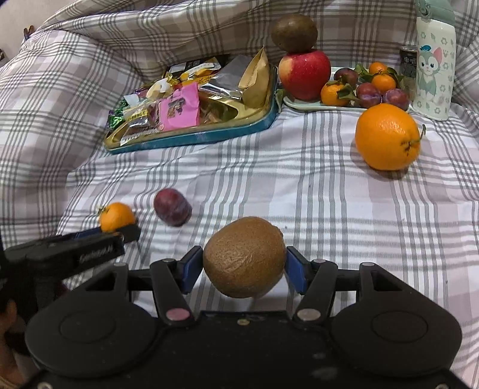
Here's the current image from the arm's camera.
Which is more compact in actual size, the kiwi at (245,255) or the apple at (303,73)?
The kiwi.
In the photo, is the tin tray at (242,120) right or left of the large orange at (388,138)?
Left.
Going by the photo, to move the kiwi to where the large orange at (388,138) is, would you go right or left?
Right.
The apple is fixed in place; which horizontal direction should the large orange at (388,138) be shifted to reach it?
Left.
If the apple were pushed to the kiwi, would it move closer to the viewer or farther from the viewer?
Closer.
